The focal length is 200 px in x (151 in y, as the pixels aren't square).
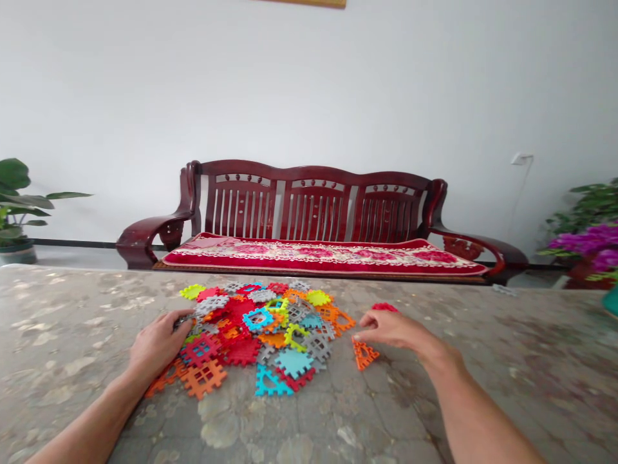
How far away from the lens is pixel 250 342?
1.192 ft

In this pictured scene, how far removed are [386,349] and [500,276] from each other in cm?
104.5

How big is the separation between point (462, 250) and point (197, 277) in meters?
1.428

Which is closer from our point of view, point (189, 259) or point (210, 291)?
point (210, 291)

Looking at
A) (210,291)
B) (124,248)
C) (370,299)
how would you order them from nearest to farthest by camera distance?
(210,291) → (370,299) → (124,248)

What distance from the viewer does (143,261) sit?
0.785 m

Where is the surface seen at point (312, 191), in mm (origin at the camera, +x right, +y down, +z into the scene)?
(15, -360, 1362)

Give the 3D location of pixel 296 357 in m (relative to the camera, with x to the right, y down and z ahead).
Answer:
(-0.024, 0.285, 0.353)

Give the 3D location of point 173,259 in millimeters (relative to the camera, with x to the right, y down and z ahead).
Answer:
(-612, 162, 846)

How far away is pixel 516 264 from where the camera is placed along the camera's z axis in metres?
1.109

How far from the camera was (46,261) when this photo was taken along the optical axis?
4.488 feet

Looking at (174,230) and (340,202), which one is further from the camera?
(340,202)

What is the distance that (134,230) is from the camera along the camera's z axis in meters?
0.754

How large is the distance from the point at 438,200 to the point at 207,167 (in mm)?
1541

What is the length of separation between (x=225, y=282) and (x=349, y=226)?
3.491 feet

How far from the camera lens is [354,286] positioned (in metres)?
0.634

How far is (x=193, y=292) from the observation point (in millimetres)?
488

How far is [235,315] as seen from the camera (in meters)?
0.407

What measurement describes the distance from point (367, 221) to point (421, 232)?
404 mm

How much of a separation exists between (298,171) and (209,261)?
894 mm

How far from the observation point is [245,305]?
1.429 ft

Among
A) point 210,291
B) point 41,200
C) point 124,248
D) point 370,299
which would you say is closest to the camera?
point 210,291

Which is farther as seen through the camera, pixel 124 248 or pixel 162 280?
pixel 124 248
